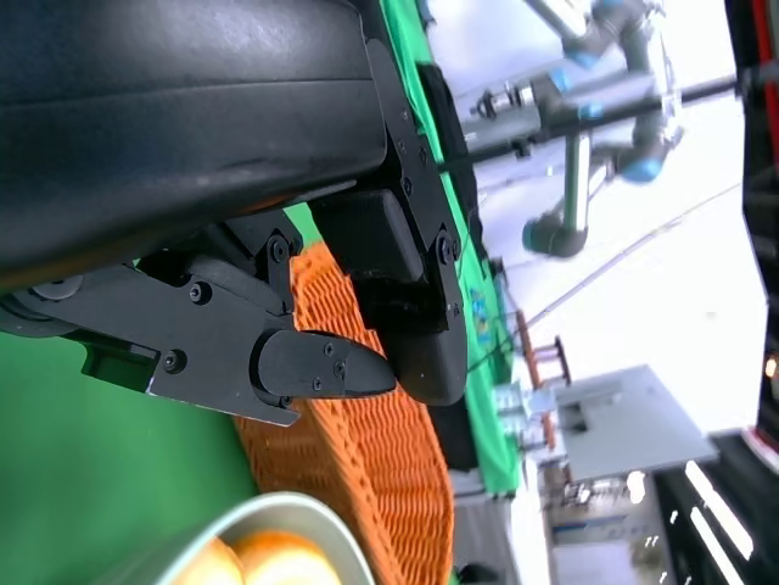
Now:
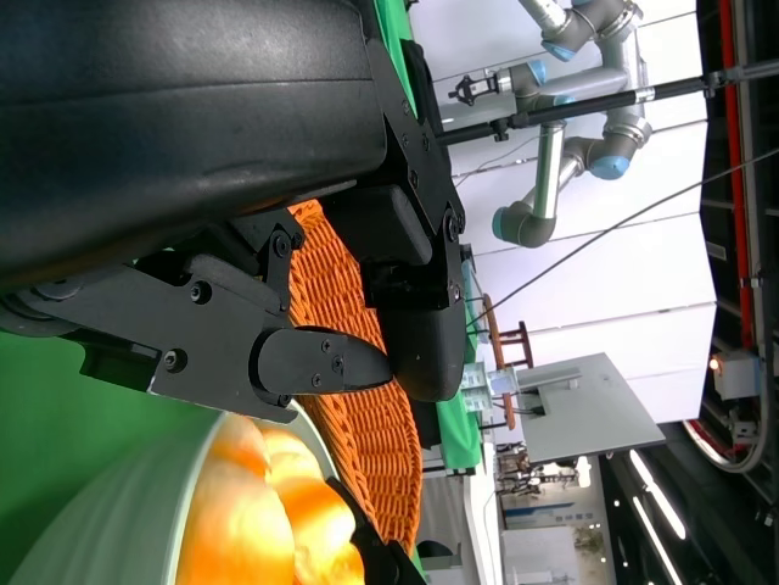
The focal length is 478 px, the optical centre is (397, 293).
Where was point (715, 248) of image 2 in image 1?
[763, 241]
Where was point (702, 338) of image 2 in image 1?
[755, 340]
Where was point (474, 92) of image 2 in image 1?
[495, 105]
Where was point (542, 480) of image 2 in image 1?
[592, 493]
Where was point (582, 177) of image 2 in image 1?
[613, 183]
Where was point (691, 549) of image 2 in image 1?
[762, 564]
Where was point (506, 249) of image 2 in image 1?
[539, 260]
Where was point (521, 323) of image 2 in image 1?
[557, 337]
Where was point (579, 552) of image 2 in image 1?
[637, 569]
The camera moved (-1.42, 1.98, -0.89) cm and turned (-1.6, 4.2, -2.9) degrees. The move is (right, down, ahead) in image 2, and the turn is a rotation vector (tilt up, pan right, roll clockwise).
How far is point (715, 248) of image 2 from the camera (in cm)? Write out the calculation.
In image 1: (763, 241)
Lens distortion: small
Corrected for the turn = (763, 241) rotated by (1.6, -4.2, 2.9) degrees = (714, 247)
Disparity in x = 714 - 715 = -1 px, too small to triangulate
Depth ≈ 432.2 cm
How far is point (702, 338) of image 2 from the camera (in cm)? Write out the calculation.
In image 1: (755, 340)
Lens distortion: small
Corrected for the turn = (755, 340) rotated by (1.6, -4.2, 2.9) degrees = (700, 341)
Disparity in y = 341 - 338 = 3 px, too small to triangulate
Depth ≈ 206.5 cm
